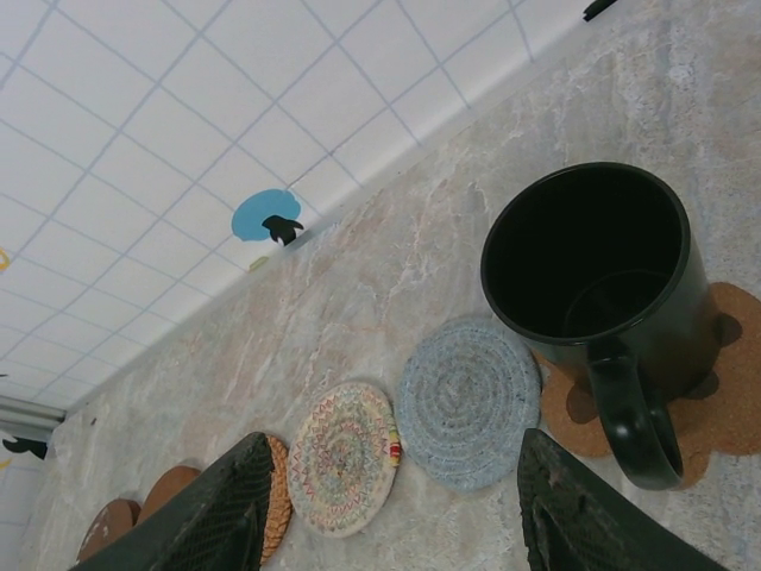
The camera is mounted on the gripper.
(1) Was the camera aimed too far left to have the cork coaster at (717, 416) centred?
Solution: Yes.
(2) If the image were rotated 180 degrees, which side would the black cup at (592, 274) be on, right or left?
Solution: Left.
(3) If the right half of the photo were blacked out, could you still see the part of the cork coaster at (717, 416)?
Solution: No.
